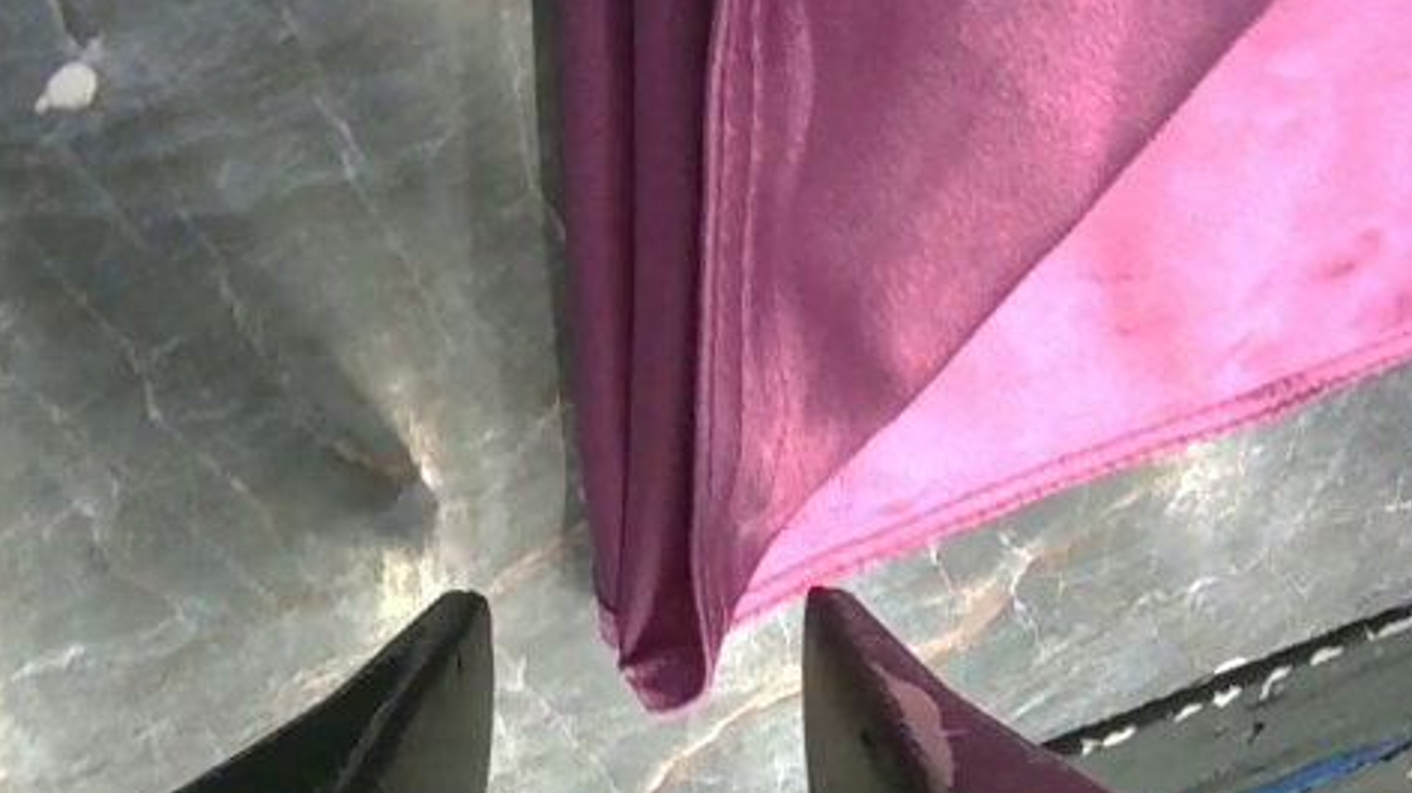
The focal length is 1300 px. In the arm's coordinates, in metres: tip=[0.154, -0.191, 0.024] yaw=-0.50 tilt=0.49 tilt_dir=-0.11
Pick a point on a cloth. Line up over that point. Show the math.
Cloth: pixel (1153, 64)
Going straight down, the gripper lands at: (606, 566)
Offset right in the picture ≈ 0.073 m
Offset up in the picture ≈ 0.048 m
Picture right, in the arm's axes = (cos(yaw), sin(yaw)) = (cos(-0.50), sin(-0.50)) = (0.878, -0.479)
Picture up, in the arm's axes = (-sin(yaw), cos(yaw)) = (0.479, 0.878)
Move = offset right · picture right + offset up · picture up = 0.073 · (0.878, -0.479) + 0.048 · (0.479, 0.878) = (0.087, 0.007) m
New position = tip + move = (0.154, -0.191) + (0.087, 0.007) = (0.241, -0.184) m
Length of the move = √(0.087² + 0.007²) = 0.087 m
Lined up before the move (within 0.02 m)? 0.087 ≥ 0.02, so no
